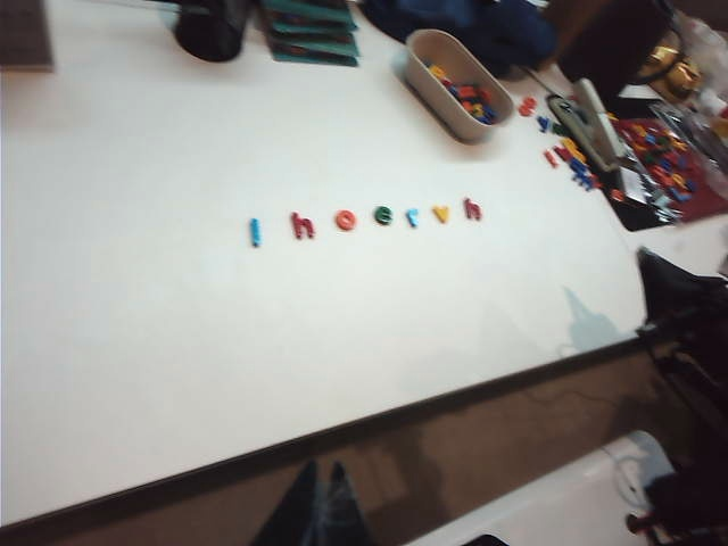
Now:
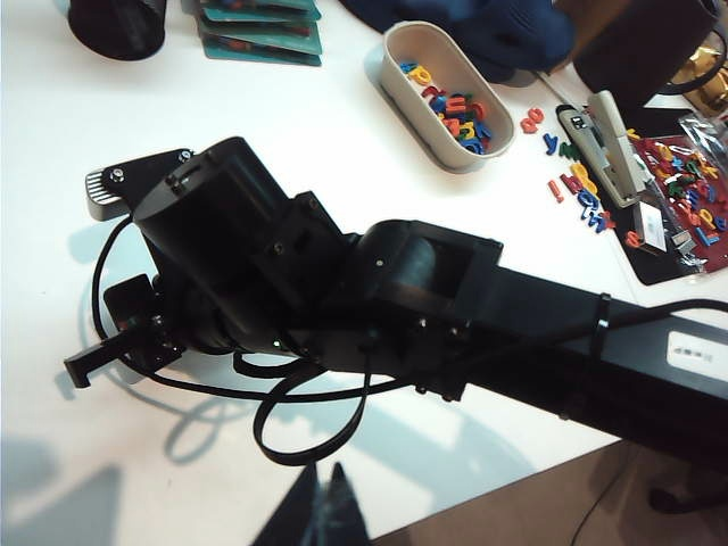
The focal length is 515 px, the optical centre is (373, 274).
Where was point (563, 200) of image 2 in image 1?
[557, 166]
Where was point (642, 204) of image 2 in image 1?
[622, 168]
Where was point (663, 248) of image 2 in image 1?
[642, 201]
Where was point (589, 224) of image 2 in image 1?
[580, 184]
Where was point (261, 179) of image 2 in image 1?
moved
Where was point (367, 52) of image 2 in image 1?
[393, 55]
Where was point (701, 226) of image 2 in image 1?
[674, 187]
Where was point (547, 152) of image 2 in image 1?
[542, 130]
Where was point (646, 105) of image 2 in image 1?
[620, 94]
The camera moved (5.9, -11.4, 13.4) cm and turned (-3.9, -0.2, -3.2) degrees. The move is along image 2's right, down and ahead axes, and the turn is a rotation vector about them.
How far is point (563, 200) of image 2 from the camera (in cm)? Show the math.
Match in image 1: (557, 166)
Lens distortion: small
Without the rotation = (557, 166) rotated by (3.9, 0.2, 3.2) degrees = (569, 139)
Disparity in y = 139 - 200 = -61 px
Pixels from centre = 139 - 274 = -135 px
Depth = (focal length * move down - pixels from centre * move ahead) / disparity = (515 * (-11.4) - (-135) * 13.4) / (-61) = (-5871 - (-1809)) / (-61) = -4062 / (-61) = 66.6 cm
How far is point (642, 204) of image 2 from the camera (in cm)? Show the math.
Match in image 1: (622, 168)
Lens distortion: small
Without the rotation = (622, 168) rotated by (3.9, 0.2, 3.2) degrees = (635, 145)
Disparity in y = 145 - 204 = -59 px
Pixels from centre = 145 - 274 = -129 px
Depth = (focal length * move down - pixels from centre * move ahead) / disparity = (515 * (-11.4) - (-129) * 13.4) / (-59) = (-5871 - (-1728.6)) / (-59) = -4142.4 / (-59) = 70.2 cm
